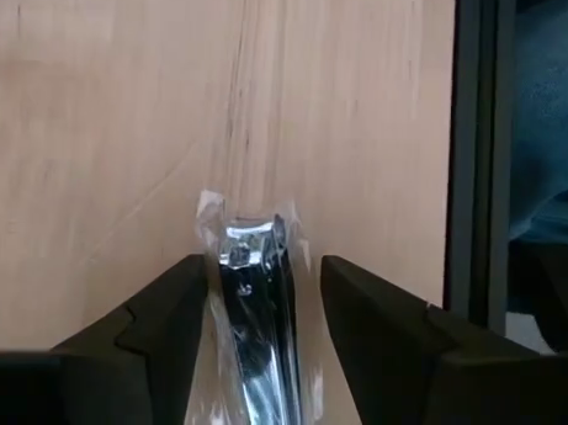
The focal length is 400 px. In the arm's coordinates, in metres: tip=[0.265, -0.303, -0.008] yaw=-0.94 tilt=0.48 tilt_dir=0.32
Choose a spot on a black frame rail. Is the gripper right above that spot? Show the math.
Black frame rail: pixel (478, 166)
Going straight down, the gripper lands at: (264, 276)
Error right in the image ≈ 0.060 m
Error up in the image ≈ 0.030 m
Image right, in the arm's axes = (cos(yaw), sin(yaw)) = (cos(-0.94), sin(-0.94)) = (0.590, -0.808)
Image up, in the arm's axes = (-sin(yaw), cos(yaw)) = (0.808, 0.590)
Move = error right * image right + error up * image up = 0.060 * (0.590, -0.808) + 0.030 * (0.808, 0.590) = (0.060, -0.031) m
Target = tip + move = (0.265, -0.303) + (0.060, -0.031) = (0.325, -0.334) m
Length of the move = sqrt(0.060^2 + (-0.031)^2) = 0.068 m
Lined up (within 0.02 m)? 0.068 >= 0.02, so no
